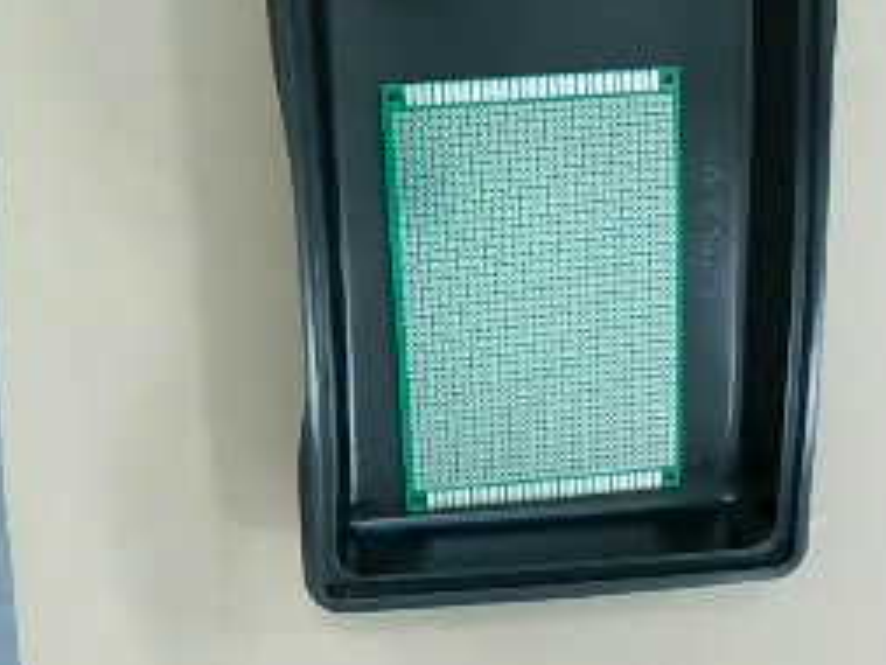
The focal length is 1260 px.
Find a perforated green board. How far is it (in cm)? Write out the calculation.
Location: (534, 183)
Edge pixels: (396, 297), (679, 282)
Span in the image = sqrt((679 - 396)**2 + (297 - 282)**2) = 283 px
Actual span ~ 7.8 cm
Depth = focal length * actual span / span in the image = 1260 * 7.8 / 283 = 34.7 cm
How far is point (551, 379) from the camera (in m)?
0.341
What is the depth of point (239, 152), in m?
0.326
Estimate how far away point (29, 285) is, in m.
0.337
